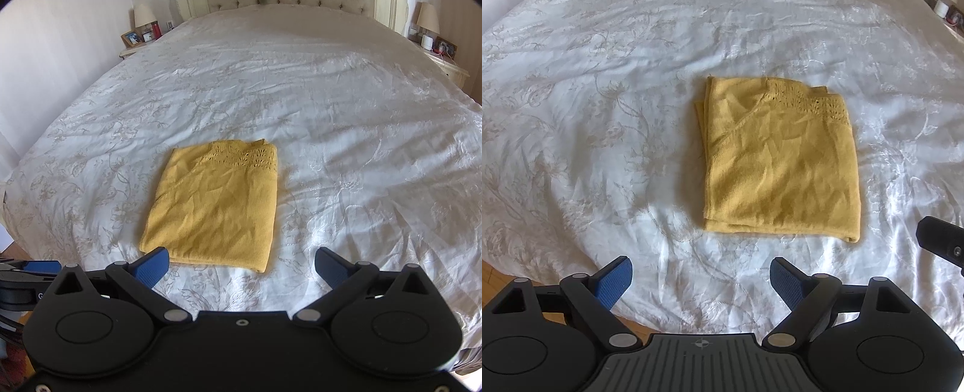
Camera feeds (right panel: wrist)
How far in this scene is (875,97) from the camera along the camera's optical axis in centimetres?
41.9

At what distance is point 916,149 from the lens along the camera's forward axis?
14.67 inches

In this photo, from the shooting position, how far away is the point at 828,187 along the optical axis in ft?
1.00

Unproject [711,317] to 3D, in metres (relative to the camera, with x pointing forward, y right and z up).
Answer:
(0.271, -0.011, -0.131)

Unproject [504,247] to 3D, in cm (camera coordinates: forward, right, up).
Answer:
(27.0, -29.6, -7.0)

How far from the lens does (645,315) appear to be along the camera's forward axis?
26.7 cm

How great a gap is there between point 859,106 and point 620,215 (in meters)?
0.41

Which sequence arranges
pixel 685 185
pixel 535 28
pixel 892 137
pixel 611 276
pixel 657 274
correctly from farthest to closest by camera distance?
pixel 535 28
pixel 892 137
pixel 685 185
pixel 657 274
pixel 611 276

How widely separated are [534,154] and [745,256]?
1.027 feet

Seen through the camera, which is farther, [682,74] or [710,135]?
[682,74]

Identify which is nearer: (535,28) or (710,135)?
(710,135)

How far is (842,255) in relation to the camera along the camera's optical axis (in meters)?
0.30

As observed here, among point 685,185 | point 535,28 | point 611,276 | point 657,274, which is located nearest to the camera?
point 611,276

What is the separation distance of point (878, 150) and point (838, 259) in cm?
18.5

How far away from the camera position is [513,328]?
5.0 cm

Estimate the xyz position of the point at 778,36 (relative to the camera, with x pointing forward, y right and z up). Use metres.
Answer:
(0.478, 0.123, 0.330)

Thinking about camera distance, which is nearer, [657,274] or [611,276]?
[611,276]

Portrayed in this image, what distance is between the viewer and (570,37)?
0.44 m

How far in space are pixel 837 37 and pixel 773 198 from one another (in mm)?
480

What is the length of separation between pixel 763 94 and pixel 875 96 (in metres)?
0.25

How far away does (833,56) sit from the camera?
466 millimetres

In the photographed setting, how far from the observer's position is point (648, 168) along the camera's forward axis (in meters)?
0.32

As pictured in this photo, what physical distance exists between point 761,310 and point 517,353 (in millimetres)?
265
